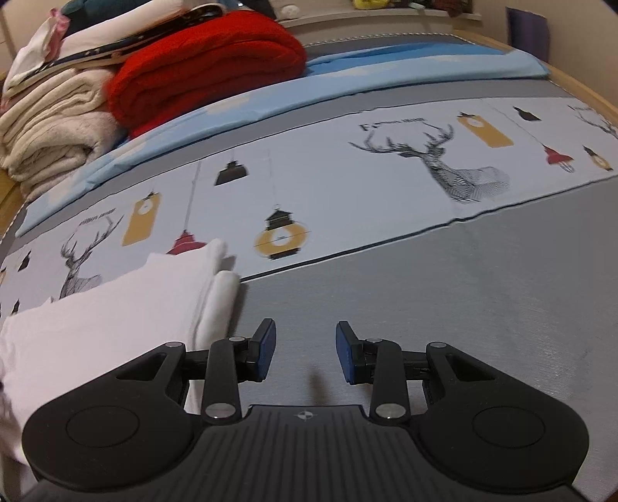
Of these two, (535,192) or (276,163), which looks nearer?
(535,192)

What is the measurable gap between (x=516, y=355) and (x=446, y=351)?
0.184 m

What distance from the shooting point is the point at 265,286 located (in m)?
0.301

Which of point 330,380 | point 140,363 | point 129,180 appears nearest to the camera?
point 140,363

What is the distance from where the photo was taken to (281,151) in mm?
468

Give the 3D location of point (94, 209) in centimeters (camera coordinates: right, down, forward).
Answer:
(-48.1, -11.7, 52.2)

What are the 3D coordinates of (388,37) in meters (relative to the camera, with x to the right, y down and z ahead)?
(0.354, -0.964, 0.939)

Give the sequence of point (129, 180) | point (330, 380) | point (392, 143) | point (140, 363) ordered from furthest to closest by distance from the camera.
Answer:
point (129, 180)
point (392, 143)
point (330, 380)
point (140, 363)

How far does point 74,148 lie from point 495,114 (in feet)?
3.762

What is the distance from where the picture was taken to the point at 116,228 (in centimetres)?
44.7

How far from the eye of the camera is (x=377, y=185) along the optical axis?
1.196 feet

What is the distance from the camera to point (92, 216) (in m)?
0.505

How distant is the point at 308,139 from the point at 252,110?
0.708 feet

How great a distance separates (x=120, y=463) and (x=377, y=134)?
0.507 metres

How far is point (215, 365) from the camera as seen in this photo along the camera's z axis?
0.260 ft

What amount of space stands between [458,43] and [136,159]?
1280 millimetres

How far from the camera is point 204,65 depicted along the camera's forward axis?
600mm

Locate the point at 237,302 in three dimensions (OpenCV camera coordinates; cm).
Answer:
(-7.2, 4.3, 29.5)

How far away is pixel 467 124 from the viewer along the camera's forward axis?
42.9 centimetres

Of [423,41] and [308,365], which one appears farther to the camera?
[423,41]

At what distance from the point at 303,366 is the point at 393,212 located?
0.203m

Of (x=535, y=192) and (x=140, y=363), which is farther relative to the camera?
(x=535, y=192)

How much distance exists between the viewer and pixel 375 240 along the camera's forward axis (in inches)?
12.15
